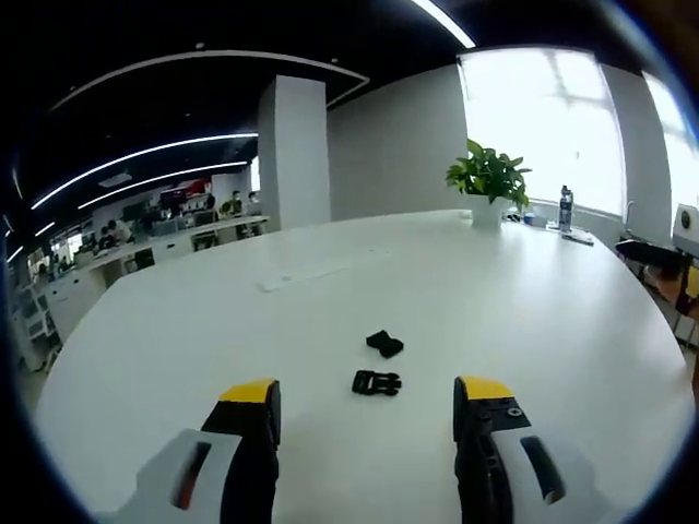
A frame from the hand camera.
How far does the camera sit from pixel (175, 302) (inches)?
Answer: I'd say 11.2 in.
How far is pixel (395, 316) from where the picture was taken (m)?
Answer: 0.239 m from the camera.
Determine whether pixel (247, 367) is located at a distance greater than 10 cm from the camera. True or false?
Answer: true
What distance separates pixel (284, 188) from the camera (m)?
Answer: About 2.392 m from the camera.
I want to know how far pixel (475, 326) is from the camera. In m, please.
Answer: 0.205 m from the camera.
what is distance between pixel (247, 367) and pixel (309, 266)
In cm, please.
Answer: 26.2 cm or so.
